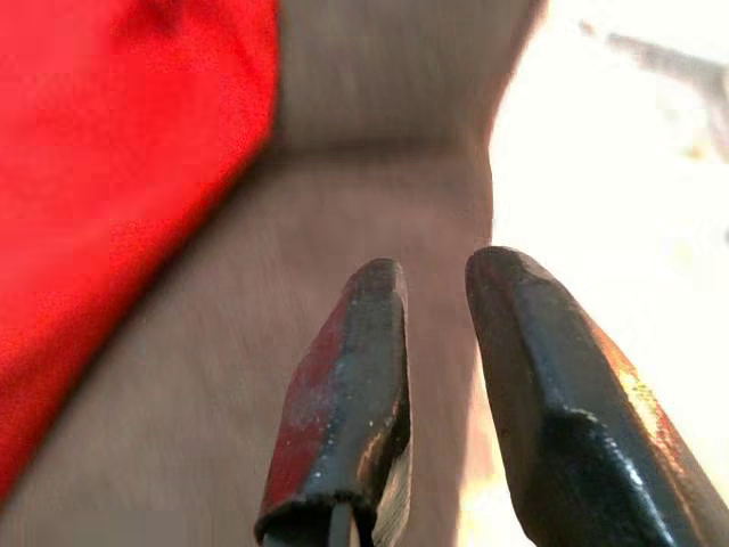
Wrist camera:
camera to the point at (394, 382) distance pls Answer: Close to 5.8 cm.
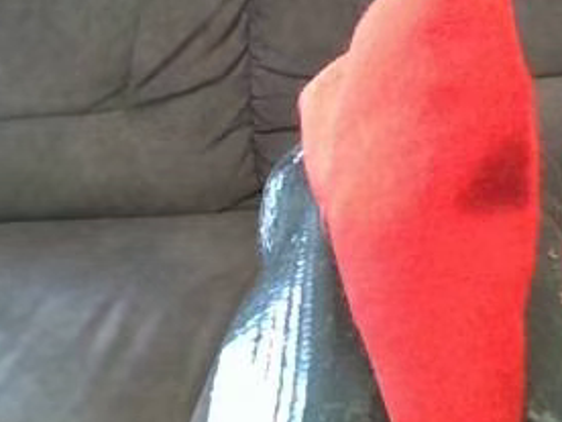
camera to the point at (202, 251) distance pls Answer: Close to 82.9 cm.
